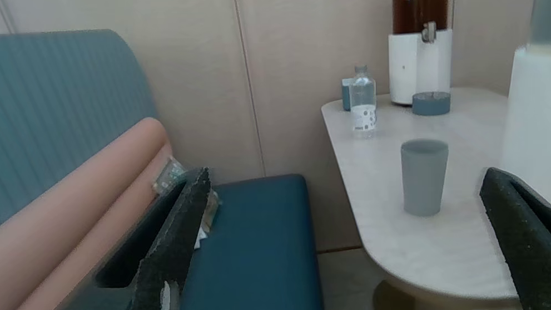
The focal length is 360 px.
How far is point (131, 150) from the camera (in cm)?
107.3
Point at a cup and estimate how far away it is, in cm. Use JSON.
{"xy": [423, 152], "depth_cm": 61.0}
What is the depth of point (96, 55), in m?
1.042
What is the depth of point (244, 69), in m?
1.396
